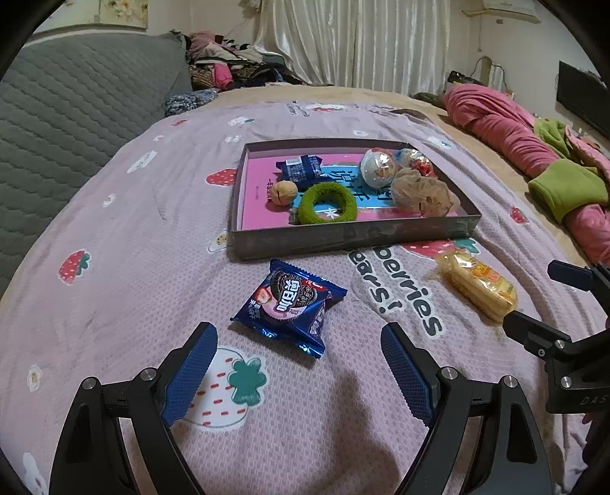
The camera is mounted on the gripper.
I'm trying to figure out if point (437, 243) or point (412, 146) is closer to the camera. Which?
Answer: Point (437, 243).
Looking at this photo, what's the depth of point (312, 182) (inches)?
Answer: 11.7in.
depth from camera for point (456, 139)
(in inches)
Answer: 22.1in.
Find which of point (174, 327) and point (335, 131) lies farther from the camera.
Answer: Point (335, 131).
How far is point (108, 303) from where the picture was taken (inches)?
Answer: 6.7in.
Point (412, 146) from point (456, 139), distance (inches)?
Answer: 15.6in.
